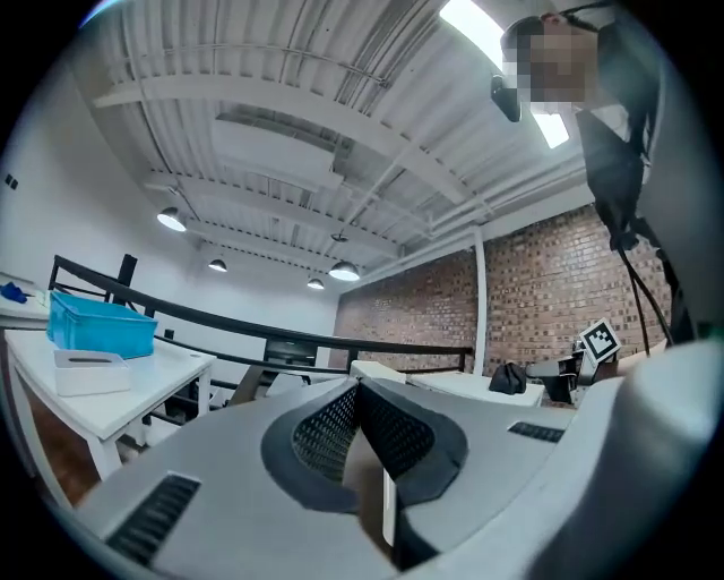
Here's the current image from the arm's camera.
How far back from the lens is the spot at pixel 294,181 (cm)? About 192.3 cm
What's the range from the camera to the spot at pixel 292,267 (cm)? About 524.5 cm
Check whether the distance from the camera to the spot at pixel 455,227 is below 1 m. No
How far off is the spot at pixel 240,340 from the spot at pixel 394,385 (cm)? About 514.9 cm
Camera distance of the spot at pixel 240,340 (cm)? About 385.5 cm
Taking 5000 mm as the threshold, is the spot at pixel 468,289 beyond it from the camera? No
